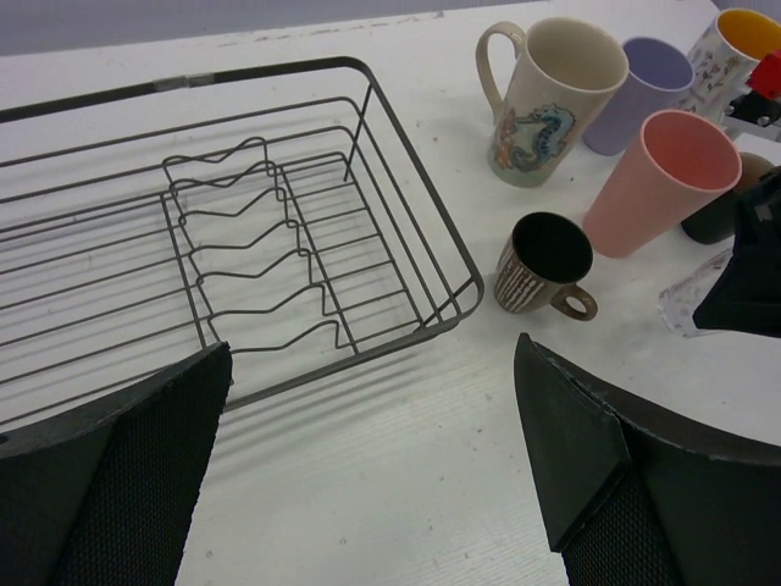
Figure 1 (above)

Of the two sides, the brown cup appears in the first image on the right.
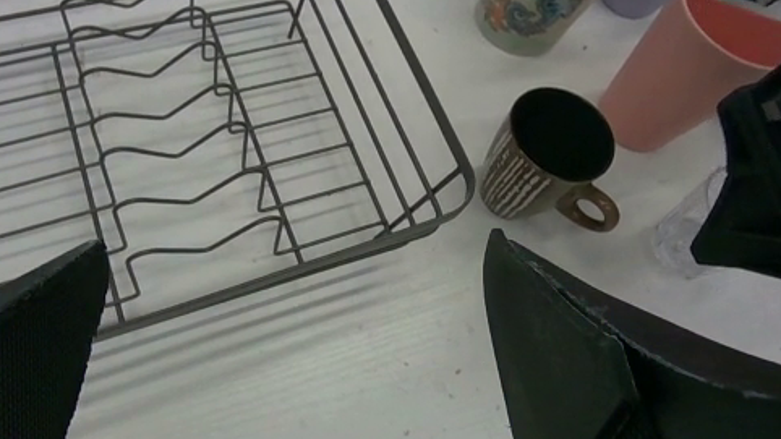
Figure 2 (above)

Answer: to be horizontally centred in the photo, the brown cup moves left.
